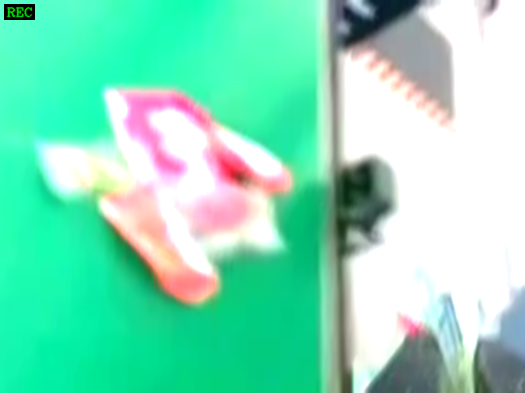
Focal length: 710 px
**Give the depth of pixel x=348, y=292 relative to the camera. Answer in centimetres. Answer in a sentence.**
The z-distance from the camera to pixel x=348, y=292 is 56.2 cm.

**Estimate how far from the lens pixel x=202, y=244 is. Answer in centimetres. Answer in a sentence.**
The camera is separated from pixel x=202, y=244 by 47.0 cm.

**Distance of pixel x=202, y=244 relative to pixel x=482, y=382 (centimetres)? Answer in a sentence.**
The estimated distance from pixel x=202, y=244 to pixel x=482, y=382 is 39.0 cm.

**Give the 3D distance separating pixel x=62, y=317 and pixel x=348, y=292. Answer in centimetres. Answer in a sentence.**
From pixel x=62, y=317 to pixel x=348, y=292 it is 23.4 cm.

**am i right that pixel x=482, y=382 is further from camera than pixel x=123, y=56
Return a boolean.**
False

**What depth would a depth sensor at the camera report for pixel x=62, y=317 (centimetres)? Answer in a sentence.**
In this image, the depth of pixel x=62, y=317 is roughly 40.5 cm.

